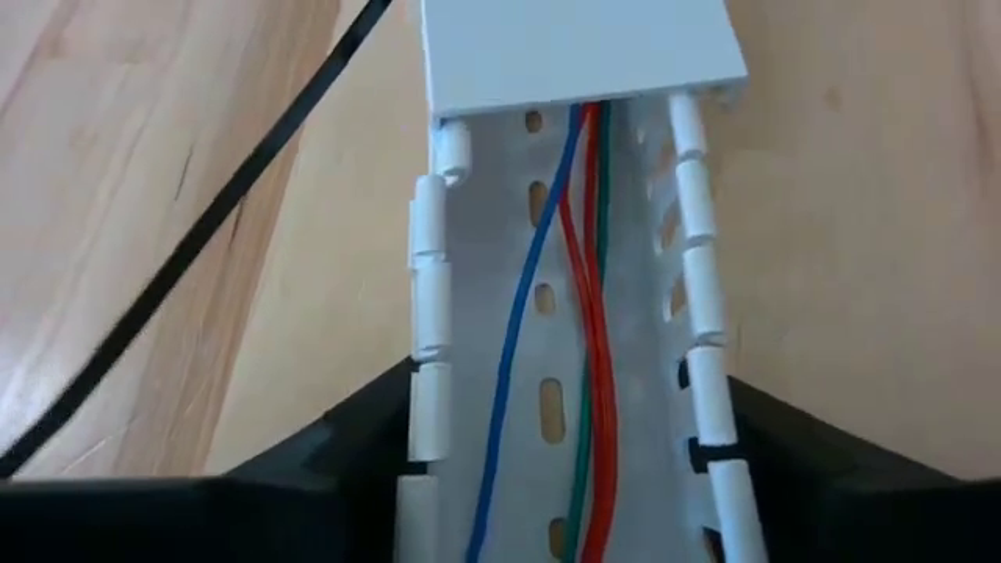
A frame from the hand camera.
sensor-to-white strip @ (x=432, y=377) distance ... 76 mm.
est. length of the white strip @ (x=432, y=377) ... 14 mm.
